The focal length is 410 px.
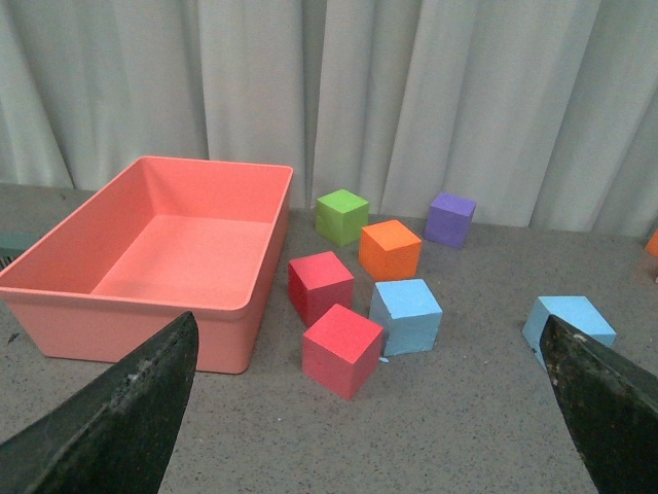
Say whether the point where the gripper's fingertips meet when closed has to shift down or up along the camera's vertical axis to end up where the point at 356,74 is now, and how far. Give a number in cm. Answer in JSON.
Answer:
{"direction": "up", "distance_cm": 28.8}

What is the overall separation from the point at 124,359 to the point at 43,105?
808 millimetres

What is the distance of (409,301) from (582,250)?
0.41 m

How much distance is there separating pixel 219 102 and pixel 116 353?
0.43 metres

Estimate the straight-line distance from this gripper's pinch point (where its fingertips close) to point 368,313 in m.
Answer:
0.43

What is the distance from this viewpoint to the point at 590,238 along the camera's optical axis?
0.71 m

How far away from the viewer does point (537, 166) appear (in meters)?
0.67

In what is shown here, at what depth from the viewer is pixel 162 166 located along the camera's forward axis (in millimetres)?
651

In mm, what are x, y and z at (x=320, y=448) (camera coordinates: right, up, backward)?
(-7, -176, -369)

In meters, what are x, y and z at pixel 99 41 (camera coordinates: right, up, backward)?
(-0.363, 0.335, -0.644)

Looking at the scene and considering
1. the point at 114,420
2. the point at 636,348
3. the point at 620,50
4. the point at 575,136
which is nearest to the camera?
the point at 114,420

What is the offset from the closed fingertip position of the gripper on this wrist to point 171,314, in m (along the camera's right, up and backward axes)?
(-0.152, -0.035, -0.272)

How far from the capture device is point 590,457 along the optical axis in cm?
8.4

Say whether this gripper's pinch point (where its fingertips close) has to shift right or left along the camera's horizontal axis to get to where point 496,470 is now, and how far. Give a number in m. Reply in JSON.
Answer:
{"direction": "right", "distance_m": 0.139}

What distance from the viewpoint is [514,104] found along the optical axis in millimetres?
617

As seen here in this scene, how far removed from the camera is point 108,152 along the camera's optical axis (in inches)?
29.12

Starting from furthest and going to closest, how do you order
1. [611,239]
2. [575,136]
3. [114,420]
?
[611,239] → [575,136] → [114,420]

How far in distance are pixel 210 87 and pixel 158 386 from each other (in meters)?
0.66

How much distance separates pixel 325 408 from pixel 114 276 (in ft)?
1.14

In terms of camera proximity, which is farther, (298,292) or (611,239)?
(611,239)

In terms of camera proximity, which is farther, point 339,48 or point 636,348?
point 339,48

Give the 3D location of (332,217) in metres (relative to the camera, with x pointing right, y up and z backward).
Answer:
(0.007, 0.055, -0.636)

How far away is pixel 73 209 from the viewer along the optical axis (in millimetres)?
709

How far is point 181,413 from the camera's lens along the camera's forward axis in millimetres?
92

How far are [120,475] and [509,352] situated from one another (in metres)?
0.48

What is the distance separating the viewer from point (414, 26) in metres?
0.60

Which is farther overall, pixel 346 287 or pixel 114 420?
pixel 346 287
